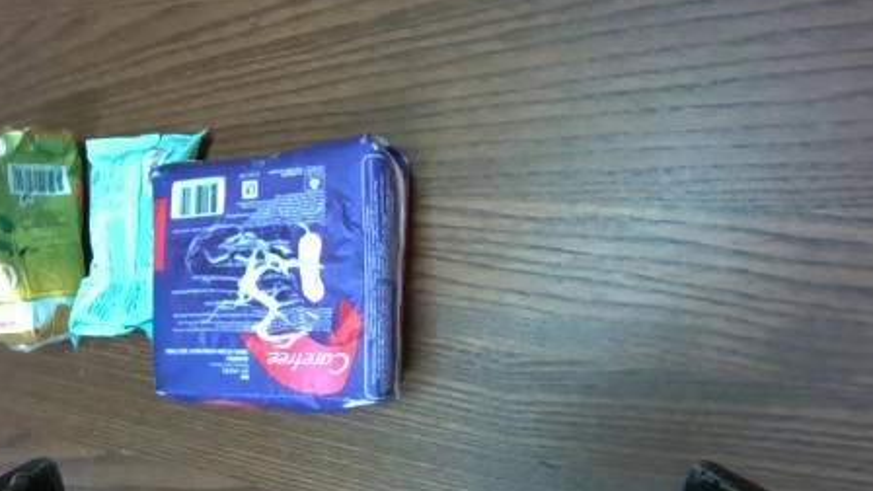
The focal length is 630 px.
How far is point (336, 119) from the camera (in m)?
0.350
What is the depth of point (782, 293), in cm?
26.4
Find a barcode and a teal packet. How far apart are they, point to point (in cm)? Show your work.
Barcode: at (37, 180), depth ≈ 34.8 cm
Teal packet: at (112, 308), depth ≈ 36.1 cm
Gap across the image ≈ 8.0 cm
Depth gap = 36.1 − 34.8 = 1.3 cm
Straight-line distance = √(gap across the image² + depth gap²) = √(8.0² + 1.3²) = 8.1 cm
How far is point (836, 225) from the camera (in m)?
0.258
